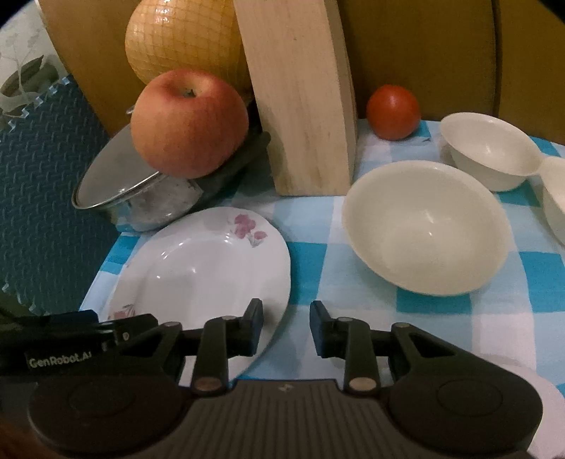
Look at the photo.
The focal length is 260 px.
closer to camera: pixel [338, 100] or pixel [408, 154]?

pixel [338, 100]

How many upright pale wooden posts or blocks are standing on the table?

There is one upright pale wooden piece.

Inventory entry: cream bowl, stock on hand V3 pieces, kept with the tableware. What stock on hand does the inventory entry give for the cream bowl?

The entry gives V3 pieces on hand for the cream bowl.

From this vantage point, how far off is pixel [325, 340]?

9.8cm

Say which is more distant from the camera: the netted pomelo at [184, 39] or the tomato at [394, 111].

the tomato

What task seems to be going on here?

Picking up a plate

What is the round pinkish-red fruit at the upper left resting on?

A shiny metal container

